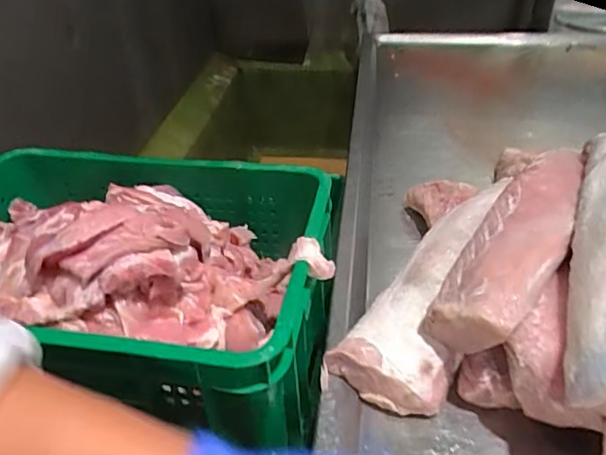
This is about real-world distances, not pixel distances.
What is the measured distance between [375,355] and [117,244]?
1.050 feet

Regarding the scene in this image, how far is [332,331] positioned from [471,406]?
0.205 metres

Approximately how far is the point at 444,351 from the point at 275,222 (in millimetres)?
334

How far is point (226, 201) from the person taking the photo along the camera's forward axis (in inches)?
32.61

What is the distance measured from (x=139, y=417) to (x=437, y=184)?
0.790m

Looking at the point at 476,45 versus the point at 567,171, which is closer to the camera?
the point at 567,171

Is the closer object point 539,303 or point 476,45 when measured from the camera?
point 539,303

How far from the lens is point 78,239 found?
0.537 metres

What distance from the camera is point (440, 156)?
4.289 ft

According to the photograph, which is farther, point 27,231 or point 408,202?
point 408,202

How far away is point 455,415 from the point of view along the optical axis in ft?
2.098

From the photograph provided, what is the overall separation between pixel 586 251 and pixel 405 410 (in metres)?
0.282

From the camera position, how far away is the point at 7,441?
30.8 centimetres

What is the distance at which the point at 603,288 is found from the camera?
1.743 ft

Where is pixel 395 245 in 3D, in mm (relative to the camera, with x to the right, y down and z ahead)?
(162, 32, 928)

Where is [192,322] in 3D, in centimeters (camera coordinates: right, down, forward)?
(-12.7, 10.9, 61.5)

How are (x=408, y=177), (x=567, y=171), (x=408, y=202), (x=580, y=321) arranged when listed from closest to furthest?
(x=580, y=321), (x=567, y=171), (x=408, y=202), (x=408, y=177)

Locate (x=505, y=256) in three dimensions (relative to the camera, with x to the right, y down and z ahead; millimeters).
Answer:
(246, 35, 641)

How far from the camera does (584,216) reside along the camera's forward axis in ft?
2.207

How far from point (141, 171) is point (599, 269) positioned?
0.616 metres

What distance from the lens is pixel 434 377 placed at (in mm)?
625

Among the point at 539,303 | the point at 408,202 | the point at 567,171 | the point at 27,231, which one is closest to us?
the point at 539,303

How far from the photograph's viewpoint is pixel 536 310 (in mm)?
602
